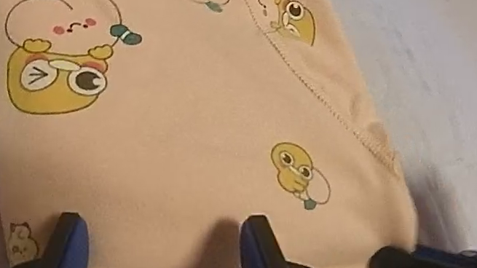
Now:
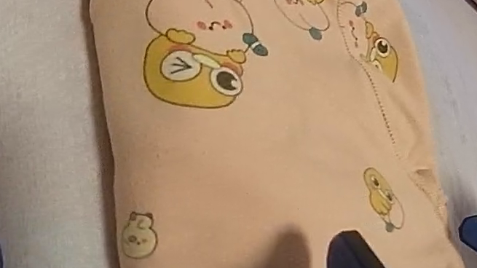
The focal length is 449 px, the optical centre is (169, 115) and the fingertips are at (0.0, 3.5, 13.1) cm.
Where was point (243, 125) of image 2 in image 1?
[111, 123]
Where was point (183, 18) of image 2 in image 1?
[39, 26]
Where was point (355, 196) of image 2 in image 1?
[260, 178]
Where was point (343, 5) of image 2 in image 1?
out of view
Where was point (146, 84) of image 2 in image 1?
[10, 98]
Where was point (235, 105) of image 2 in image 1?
[98, 104]
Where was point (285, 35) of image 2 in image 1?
[174, 17]
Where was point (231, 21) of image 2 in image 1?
[95, 18]
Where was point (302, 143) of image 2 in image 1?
[192, 129]
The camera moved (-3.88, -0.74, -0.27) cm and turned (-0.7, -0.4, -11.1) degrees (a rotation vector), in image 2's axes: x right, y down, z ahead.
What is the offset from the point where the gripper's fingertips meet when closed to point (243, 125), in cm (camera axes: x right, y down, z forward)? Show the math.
Same point in image 1: (111, 123)
Lens distortion: small
With the camera's turn undone = (111, 123) rotated by (0.7, 0.4, 11.1) degrees = (114, 107)
Disparity in x = 114 − 243 = -129 px
Pixels from centre = 114 − 169 = -55 px
Depth = (focal length × move right − pixels from centre × move ahead) ÷ disparity = (449 × (-3.88) − (-55) × (-0.27)) ÷ (-129) = (-1742.12 − 14.85) ÷ (-129) = -1756.97 ÷ (-129) = 13.6 cm
Right of the camera = (x − centre x) × depth ÷ focal length = (243 − 169) × 13.6 ÷ 449 = 2.2 cm
Down from the camera = (y − centre y) × depth ÷ focal length = (125 − 115) × 13.6 ÷ 449 = 0.3 cm
From the fingertips = (right, down, depth) − fingertips = (2.2, 0.3, 13.6) − (0.0, 3.5, 13.1) = (2.2, -3.2, 0.5) cm
Is that point where the fingertips would close? no
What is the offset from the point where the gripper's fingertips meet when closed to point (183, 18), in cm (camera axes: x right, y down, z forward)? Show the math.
Same point in image 1: (39, 26)
Lens distortion: small
With the camera's turn undone = (39, 26) rotated by (0.7, 0.4, 11.1) degrees = (62, -3)
Disparity in x = 62 − 183 = -121 px
Pixels from centre = 62 − 169 = -107 px
Depth = (focal length × move right − pixels from centre × move ahead) ÷ disparity = (449 × (-3.88) − (-107) × (-0.27)) ÷ (-121) = (-1742.12 − 28.89) ÷ (-121) = -1771.01 ÷ (-121) = 14.6 cm
Right of the camera = (x − centre x) × depth ÷ focal length = (183 − 169) × 14.6 ÷ 449 = 0.5 cm
Down from the camera = (y − centre y) × depth ÷ focal length = (18 − 115) × 14.6 ÷ 449 = -3.2 cm
From the fingertips = (right, down, depth) − fingertips = (0.5, -3.2, 14.6) − (0.0, 3.5, 13.1) = (0.5, -6.7, 1.5) cm
Is that point where the fingertips would close? no
